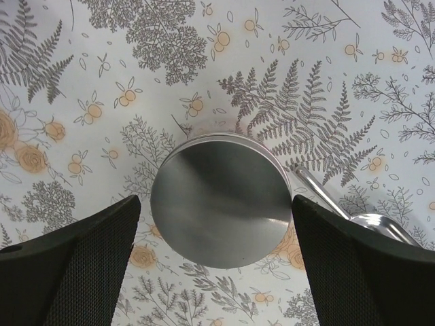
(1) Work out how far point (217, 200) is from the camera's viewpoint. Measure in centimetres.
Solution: roughly 15.3 centimetres
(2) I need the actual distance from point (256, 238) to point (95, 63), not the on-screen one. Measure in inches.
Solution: roughly 7.9 inches
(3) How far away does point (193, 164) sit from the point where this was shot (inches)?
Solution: roughly 5.9 inches
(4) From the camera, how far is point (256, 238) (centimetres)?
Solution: roughly 15.8 centimetres
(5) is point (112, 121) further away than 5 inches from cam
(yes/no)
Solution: yes
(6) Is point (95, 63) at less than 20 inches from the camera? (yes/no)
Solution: yes
